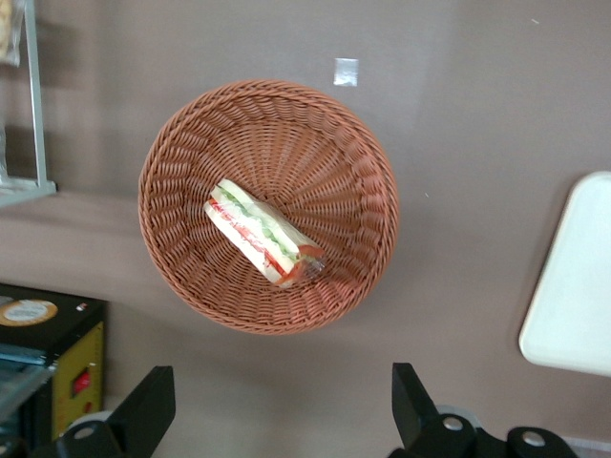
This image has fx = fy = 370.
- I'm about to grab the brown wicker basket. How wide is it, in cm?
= 28.9
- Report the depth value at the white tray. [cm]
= 50.2
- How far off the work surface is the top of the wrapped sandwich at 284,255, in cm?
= 12.9
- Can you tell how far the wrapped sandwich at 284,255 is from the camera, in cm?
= 36.0
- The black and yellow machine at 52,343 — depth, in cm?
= 39.9
